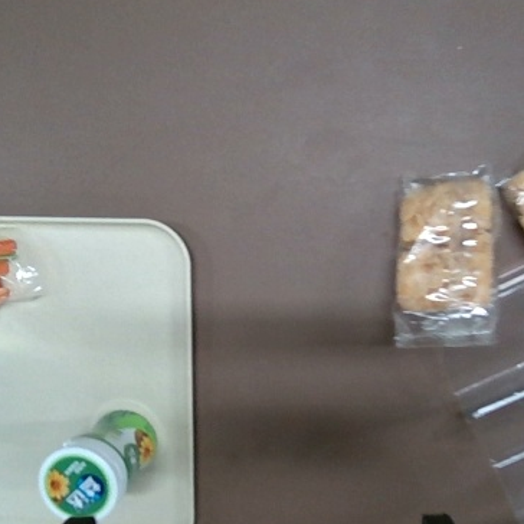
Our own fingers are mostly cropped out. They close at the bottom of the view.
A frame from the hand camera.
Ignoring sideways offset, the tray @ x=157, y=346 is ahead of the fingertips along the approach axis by 10.8 inches.
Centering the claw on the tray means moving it 4.0 inches left and 0.2 inches up.
